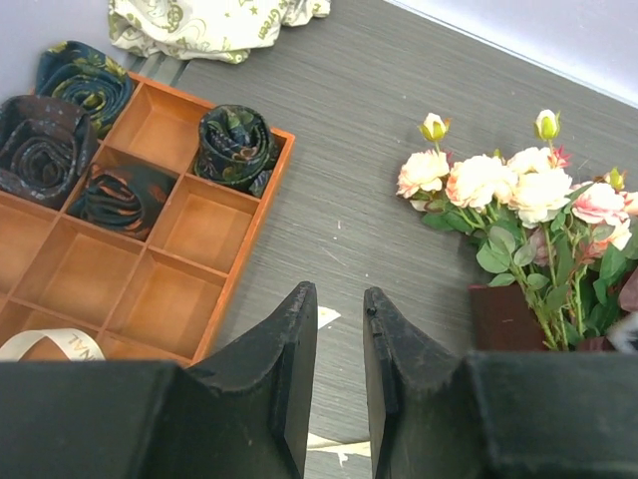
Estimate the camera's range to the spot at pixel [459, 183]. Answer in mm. ~456 mm
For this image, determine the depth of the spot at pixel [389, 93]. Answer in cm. ~57.7 cm
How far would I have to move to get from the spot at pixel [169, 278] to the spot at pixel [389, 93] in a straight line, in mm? ~366 mm
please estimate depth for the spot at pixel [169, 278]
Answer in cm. ~45.0 cm
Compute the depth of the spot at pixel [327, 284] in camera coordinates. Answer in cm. ~47.6 cm
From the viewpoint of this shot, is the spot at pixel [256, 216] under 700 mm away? yes
